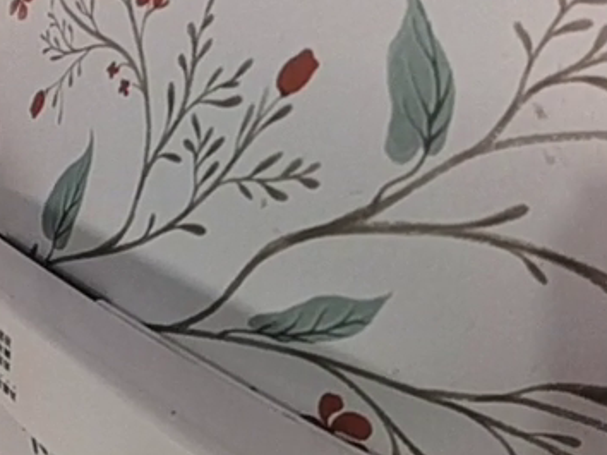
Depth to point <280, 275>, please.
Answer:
about 10.8 cm
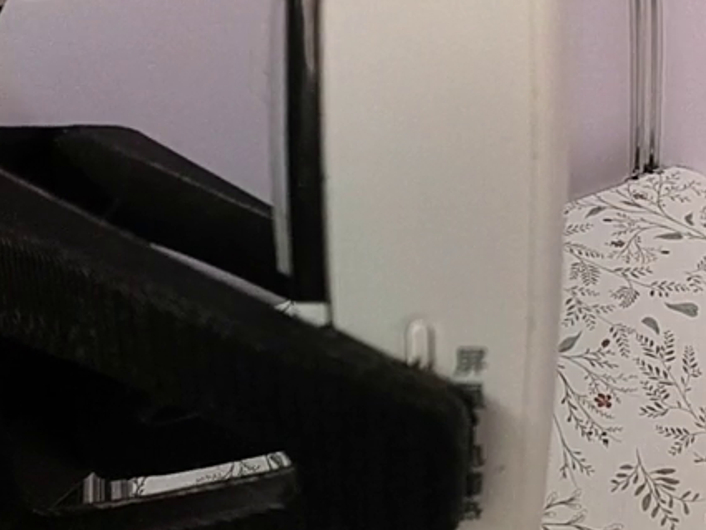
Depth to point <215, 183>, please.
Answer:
about 9.2 cm
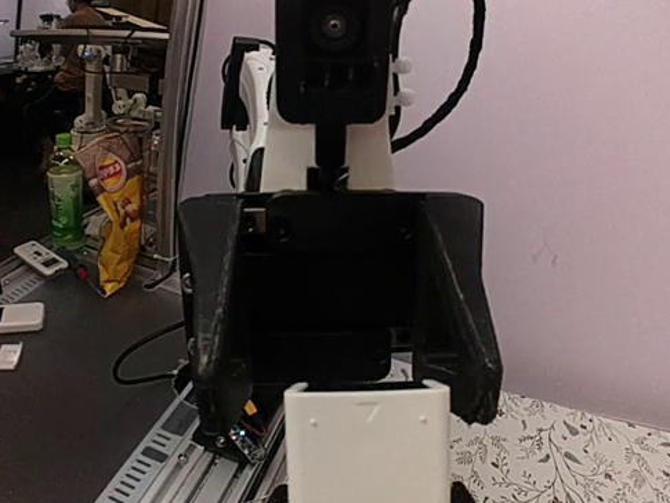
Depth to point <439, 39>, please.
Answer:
about 54.2 cm
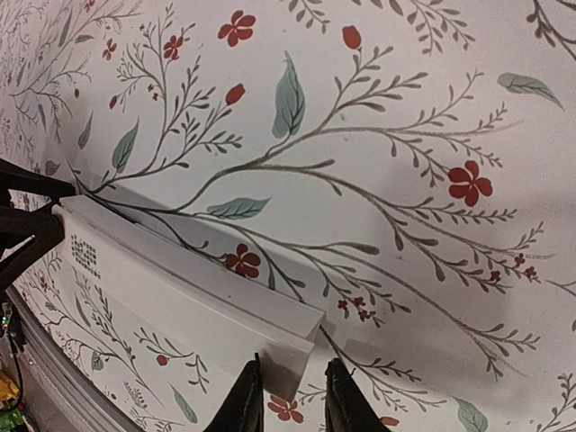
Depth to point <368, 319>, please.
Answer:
about 10.3 cm
